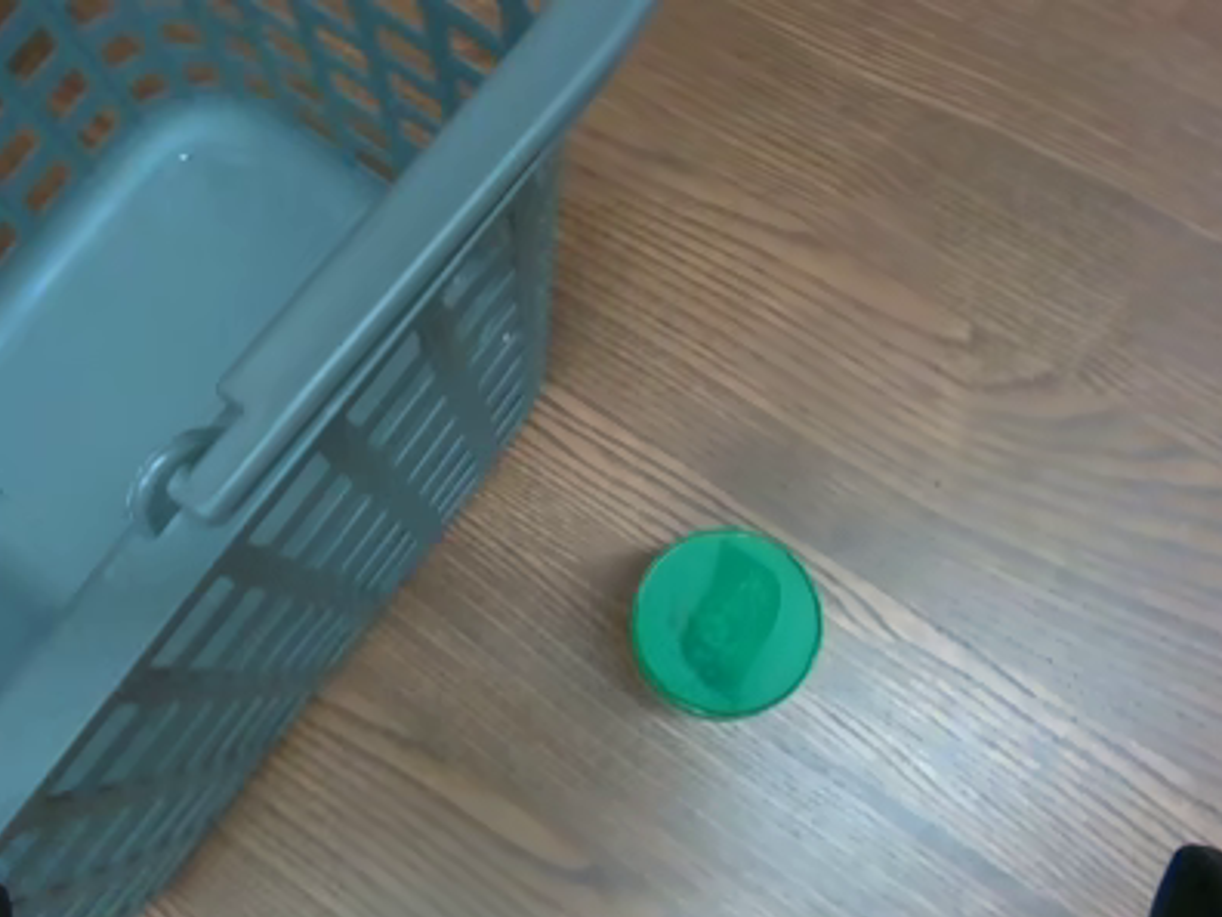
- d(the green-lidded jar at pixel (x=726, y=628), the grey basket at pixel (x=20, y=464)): 0.310 metres
